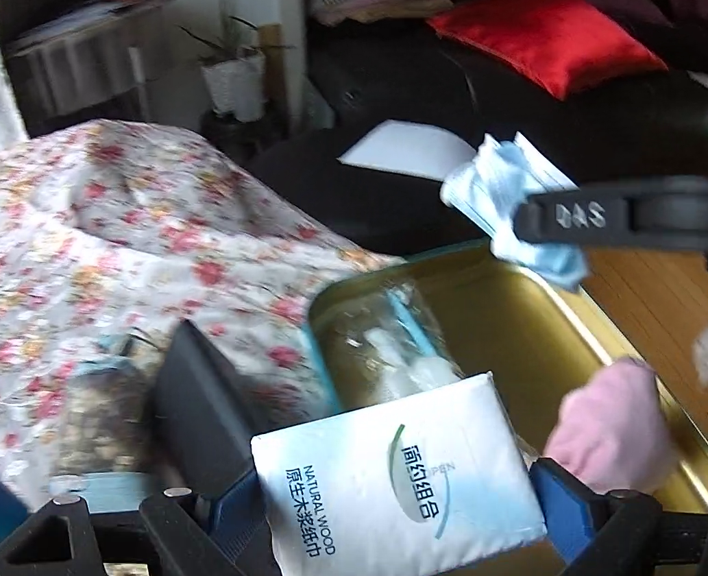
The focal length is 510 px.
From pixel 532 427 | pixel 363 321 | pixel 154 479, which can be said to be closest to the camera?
pixel 154 479

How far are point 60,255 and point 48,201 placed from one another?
0.320ft

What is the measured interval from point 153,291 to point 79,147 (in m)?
0.31

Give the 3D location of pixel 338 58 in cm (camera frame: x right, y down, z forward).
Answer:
(-4.2, -48.8, 101.2)

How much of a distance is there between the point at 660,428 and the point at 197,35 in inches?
43.38

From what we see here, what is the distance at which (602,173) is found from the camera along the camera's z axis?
107.8cm

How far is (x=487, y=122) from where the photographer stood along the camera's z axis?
3.008 feet

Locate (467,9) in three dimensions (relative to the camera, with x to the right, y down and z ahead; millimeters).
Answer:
(244, -659, 1050)

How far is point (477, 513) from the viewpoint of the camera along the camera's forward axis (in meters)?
0.11

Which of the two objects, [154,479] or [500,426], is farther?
[154,479]

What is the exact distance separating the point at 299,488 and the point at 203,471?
144 millimetres

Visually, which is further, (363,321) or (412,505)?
(363,321)

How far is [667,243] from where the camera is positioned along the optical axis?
0.335 ft

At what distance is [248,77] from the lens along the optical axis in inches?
38.79

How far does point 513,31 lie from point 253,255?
0.85m

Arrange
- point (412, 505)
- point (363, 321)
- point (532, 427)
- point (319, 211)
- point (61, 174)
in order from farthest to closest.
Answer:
point (319, 211) > point (61, 174) > point (363, 321) > point (532, 427) > point (412, 505)

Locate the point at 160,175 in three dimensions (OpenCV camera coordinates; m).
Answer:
(-0.226, -0.134, 0.557)

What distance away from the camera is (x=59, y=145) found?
0.58 meters

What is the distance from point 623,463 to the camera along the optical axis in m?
0.23

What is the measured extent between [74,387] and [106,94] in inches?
26.99

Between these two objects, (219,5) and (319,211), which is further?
(219,5)

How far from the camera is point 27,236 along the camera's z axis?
0.48m

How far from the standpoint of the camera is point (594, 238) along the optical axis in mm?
120
